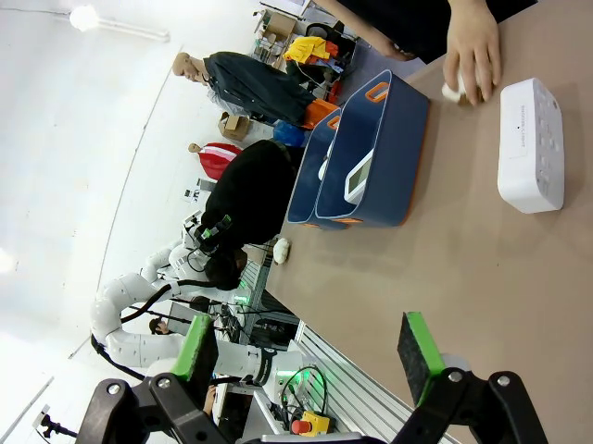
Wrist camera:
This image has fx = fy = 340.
Checking: how far is the spot at (x=186, y=279) from my camera right now (m)? Answer: 1.14
Checking: how far is the spot at (x=21, y=106) from my camera right now (m)? Answer: 3.62
Checking: how far is the spot at (x=19, y=195) from my camera right now (m)? Answer: 3.83
Checking: how far is the spot at (x=476, y=245) from my camera right now (m)? Answer: 0.38
Checking: how far is the spot at (x=73, y=227) from my camera right now (m)? Answer: 4.30
Checking: how far is the spot at (x=499, y=215) from my camera right now (m)? Answer: 0.35
